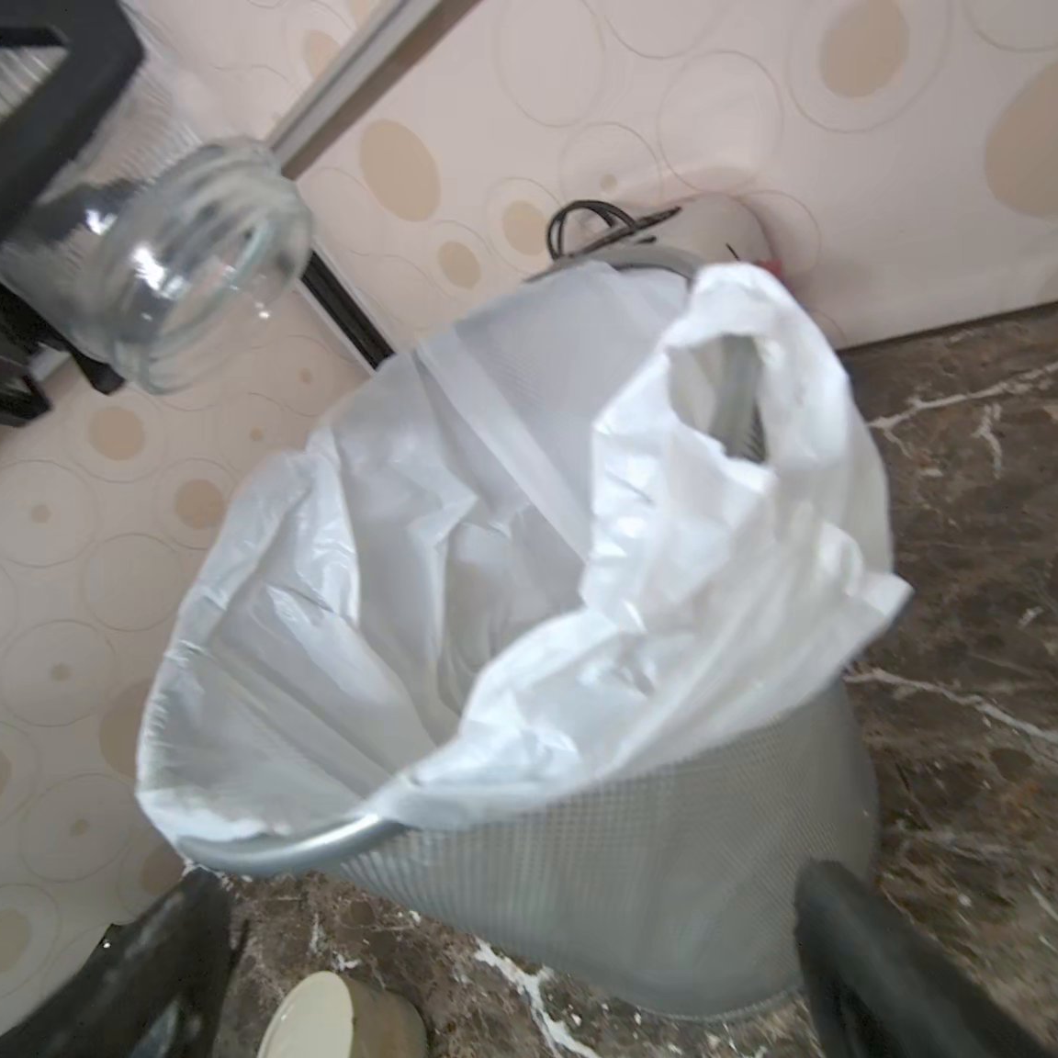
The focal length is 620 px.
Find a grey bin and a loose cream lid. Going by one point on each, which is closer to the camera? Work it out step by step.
Grey bin: at (587, 889), depth ≈ 21.0 cm
Loose cream lid: at (340, 1044), depth ≈ 34.7 cm
Depths: 21.0 < 34.7
Answer: grey bin
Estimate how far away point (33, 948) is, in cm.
63.6
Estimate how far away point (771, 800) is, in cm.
23.5
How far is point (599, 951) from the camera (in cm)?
24.4
